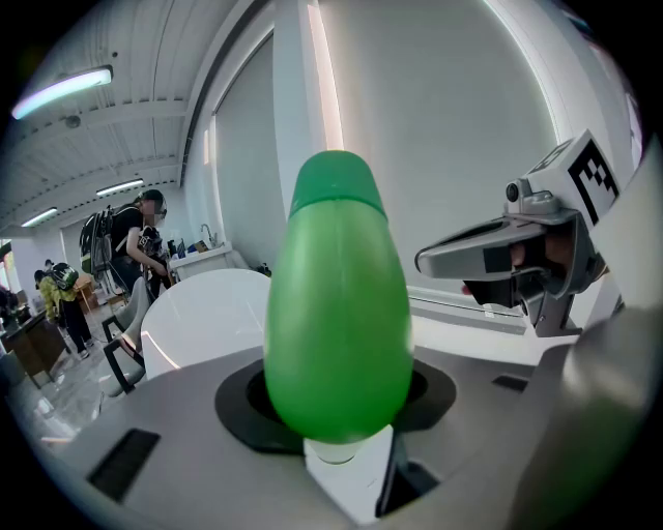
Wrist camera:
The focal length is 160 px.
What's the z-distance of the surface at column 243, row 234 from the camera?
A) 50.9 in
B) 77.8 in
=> A
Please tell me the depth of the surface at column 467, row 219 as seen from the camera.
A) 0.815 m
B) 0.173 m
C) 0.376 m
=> C
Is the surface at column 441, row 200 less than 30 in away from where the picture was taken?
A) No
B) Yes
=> B
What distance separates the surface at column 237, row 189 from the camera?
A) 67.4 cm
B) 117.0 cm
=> B
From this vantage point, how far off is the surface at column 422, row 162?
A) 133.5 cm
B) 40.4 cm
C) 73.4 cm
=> B
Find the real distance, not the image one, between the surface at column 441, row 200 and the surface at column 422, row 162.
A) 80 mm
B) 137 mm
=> B
